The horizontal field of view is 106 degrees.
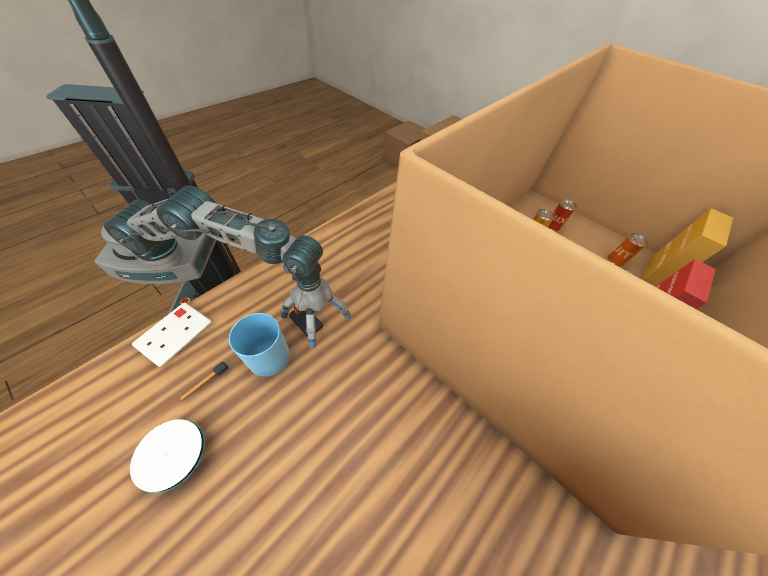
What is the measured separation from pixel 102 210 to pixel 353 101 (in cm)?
288.5

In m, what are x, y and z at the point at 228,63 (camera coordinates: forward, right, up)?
(3.194, -1.720, 2.483)

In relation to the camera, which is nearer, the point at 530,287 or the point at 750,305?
the point at 530,287

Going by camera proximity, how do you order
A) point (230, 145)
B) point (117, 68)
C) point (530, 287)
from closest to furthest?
point (530, 287) → point (117, 68) → point (230, 145)

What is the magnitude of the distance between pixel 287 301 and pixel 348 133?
2.95m

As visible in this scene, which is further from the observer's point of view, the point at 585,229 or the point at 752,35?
the point at 752,35

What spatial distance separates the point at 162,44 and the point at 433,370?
3872mm

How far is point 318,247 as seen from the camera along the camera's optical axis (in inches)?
25.58

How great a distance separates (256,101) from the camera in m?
3.45

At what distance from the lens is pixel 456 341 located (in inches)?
26.94

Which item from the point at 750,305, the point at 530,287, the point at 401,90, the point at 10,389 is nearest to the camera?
the point at 530,287

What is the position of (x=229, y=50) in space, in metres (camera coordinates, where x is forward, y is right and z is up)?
(3.132, -1.675, 2.576)

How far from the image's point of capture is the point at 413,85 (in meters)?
3.08

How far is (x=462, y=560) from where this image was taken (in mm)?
637

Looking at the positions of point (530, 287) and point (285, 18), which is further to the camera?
point (285, 18)

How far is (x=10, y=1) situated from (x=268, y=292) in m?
3.21

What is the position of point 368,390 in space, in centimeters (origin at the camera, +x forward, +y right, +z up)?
(83.7, -4.5, -29.7)

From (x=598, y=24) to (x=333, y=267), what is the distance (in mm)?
2489

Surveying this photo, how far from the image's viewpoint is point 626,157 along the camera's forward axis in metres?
1.13

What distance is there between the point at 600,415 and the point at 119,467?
41.06 inches

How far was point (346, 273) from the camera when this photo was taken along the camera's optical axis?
1082 mm

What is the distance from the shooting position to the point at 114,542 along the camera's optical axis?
612 mm

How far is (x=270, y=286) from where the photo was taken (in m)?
1.02
